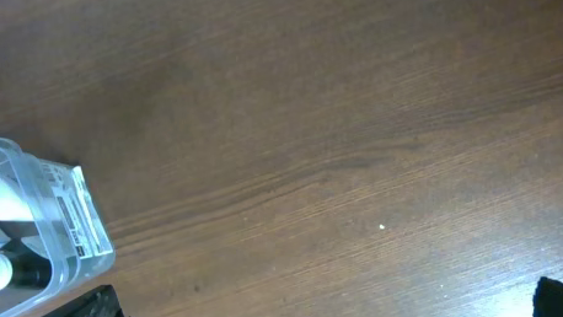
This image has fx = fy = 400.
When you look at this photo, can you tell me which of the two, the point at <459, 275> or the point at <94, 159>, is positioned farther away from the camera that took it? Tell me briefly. The point at <94, 159>, I'd say.
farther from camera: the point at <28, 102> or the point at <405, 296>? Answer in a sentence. I'd go with the point at <28, 102>.
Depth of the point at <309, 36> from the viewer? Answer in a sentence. The depth is 41.1 cm.
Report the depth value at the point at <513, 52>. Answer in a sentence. It's 38.2 cm away.
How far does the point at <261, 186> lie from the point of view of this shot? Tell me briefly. 39.7 cm, roughly.
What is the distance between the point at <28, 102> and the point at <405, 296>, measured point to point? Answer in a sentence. The distance is about 43.3 cm.
